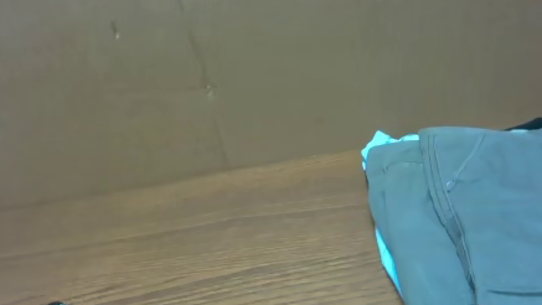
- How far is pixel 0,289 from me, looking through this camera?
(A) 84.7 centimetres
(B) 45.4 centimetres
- B
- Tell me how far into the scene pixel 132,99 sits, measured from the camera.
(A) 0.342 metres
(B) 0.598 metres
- B
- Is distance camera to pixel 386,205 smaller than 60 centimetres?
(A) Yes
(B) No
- A
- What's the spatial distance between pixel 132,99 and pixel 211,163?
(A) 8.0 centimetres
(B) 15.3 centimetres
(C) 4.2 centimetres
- B
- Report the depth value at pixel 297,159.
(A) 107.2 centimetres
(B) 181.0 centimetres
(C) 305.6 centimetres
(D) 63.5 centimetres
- D
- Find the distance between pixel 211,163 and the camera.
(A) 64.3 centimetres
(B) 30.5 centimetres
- A
